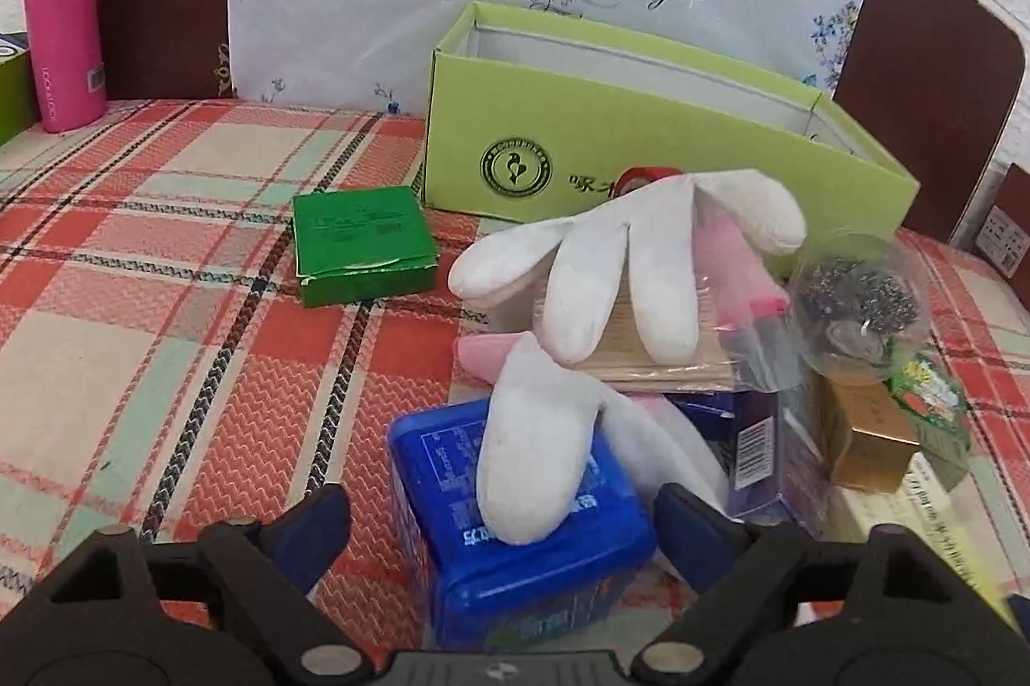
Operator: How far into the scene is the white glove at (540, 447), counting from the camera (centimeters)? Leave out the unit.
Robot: 12.6
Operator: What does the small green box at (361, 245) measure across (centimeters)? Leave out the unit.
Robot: 6.3
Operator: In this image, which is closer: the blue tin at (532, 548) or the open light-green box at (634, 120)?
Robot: blue tin
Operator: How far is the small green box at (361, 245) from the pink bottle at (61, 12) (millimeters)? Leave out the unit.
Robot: 352
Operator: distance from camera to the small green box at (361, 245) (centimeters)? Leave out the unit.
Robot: 24.6
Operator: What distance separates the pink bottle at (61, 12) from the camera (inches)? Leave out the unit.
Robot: 11.3
